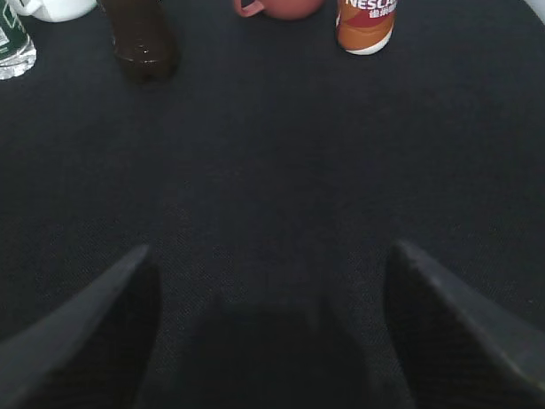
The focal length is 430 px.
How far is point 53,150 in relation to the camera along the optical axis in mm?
339

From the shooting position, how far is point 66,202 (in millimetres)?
310

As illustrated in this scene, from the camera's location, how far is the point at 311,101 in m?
0.352

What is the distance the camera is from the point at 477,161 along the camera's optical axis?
0.308 metres

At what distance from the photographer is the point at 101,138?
34.3cm

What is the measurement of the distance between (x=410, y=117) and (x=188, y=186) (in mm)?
178

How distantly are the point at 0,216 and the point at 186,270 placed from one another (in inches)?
5.56

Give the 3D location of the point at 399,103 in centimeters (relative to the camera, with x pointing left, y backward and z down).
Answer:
(-10.1, -34.4, -8.1)

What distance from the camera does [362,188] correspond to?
30.2 cm

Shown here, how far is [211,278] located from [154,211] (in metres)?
0.066

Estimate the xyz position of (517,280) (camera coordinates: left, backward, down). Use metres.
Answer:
(-0.145, -0.260, 0.045)

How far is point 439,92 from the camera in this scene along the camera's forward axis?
34.8 centimetres

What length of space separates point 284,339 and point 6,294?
173 mm

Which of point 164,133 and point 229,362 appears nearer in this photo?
point 229,362

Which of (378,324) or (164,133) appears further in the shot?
(164,133)

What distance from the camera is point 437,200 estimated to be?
29.3 centimetres
